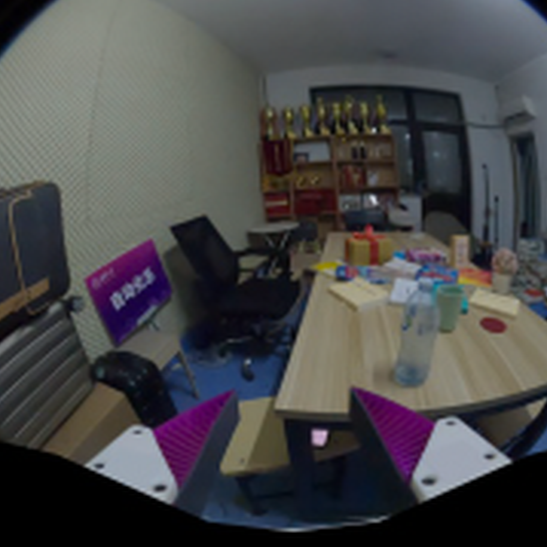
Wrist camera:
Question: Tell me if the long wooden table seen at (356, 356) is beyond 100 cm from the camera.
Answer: no

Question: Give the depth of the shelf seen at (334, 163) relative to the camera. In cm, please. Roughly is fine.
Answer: 325 cm

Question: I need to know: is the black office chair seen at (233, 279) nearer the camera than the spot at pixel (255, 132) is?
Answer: yes

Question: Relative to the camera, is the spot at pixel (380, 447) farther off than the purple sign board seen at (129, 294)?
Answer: no

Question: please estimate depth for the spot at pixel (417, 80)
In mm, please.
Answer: 2659 mm

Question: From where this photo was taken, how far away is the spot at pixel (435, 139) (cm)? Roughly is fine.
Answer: 296 cm

